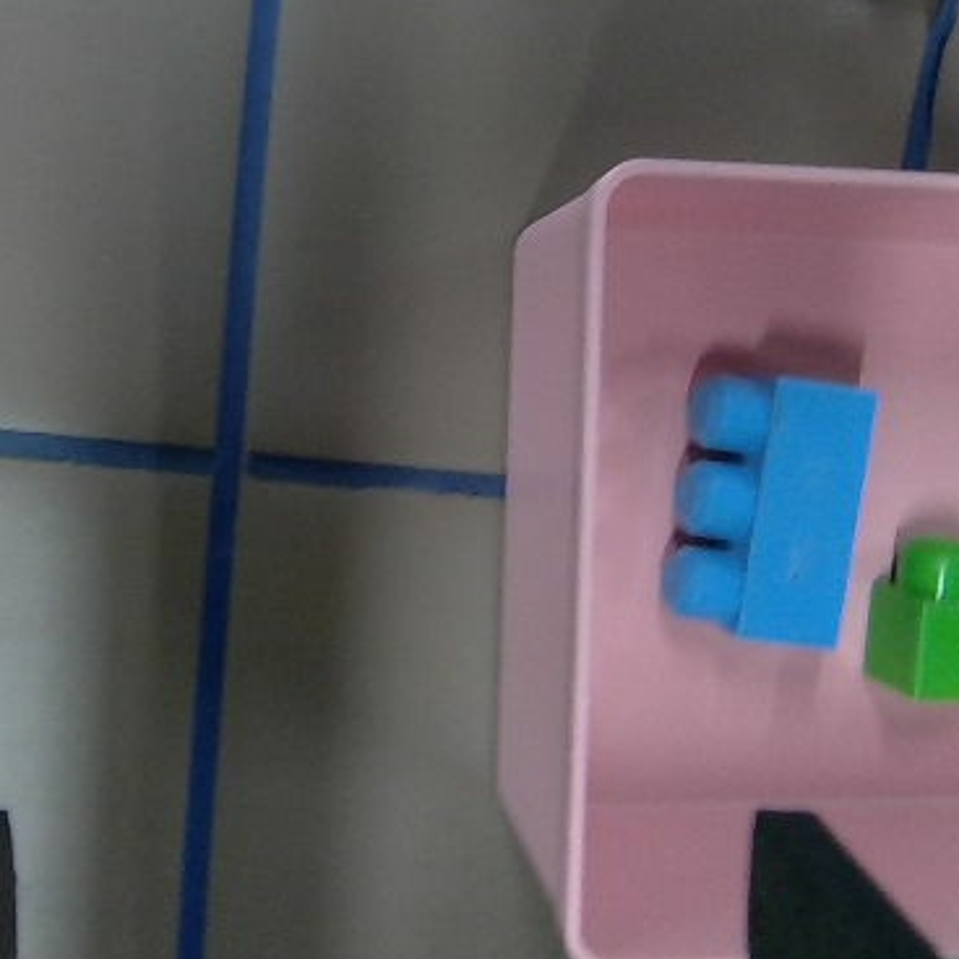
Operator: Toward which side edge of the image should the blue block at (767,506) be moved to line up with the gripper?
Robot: left
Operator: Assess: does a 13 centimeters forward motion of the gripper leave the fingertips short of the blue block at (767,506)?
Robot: Yes
